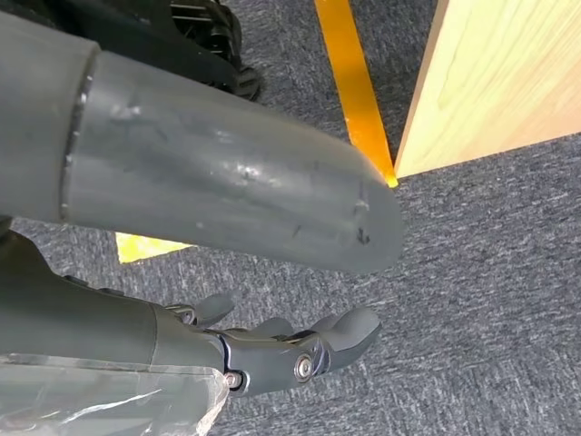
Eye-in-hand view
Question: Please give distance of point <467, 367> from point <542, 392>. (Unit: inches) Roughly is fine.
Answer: 4 in.

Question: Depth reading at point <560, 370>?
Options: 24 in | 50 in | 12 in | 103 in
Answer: 24 in

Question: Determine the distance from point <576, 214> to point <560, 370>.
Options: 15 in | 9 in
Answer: 9 in

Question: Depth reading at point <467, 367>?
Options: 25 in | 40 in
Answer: 25 in

